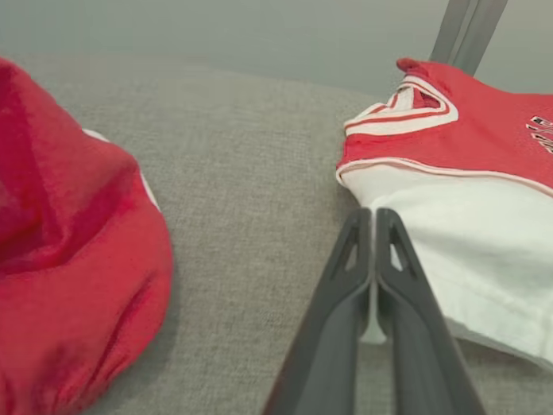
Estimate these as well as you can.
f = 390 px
Prompt: What's the camera depth reading for the white sleeve located at (x=504, y=261), in centimetres?
Response: About 13.9 cm.

Prompt: What's nearer the camera in this picture, the spot at pixel (x=32, y=223) or the spot at pixel (x=184, y=107)?
Response: The spot at pixel (x=32, y=223).

Prompt: The spot at pixel (x=69, y=217) is how far from the camera, in centimetres?
Response: About 15.6 cm.

Prompt: Depth to the spot at pixel (x=384, y=52), please. (Unit: centimetres)
Response: About 59.0 cm.

